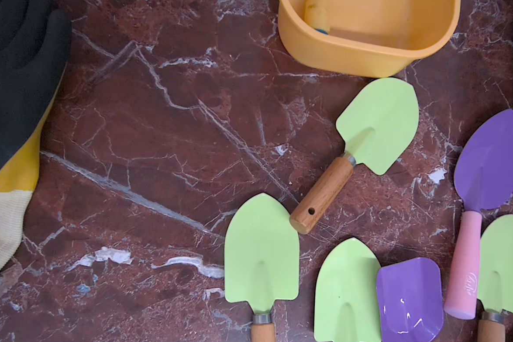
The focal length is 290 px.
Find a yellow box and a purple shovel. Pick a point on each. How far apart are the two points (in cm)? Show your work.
Yellow box: pixel (394, 3), depth ≈ 31.7 cm
Purple shovel: pixel (490, 156), depth ≈ 31.8 cm
Offset across the image ≈ 18.7 cm
Depth offset = 31.8 - 31.7 = 0.1 cm
Distance = sqrt(offset across the image^2 + depth offset^2) = sqrt(18.7^2 + 0.1^2) = 18.7 cm
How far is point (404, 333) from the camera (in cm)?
29.3
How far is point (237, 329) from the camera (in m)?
0.281
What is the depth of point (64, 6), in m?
0.276
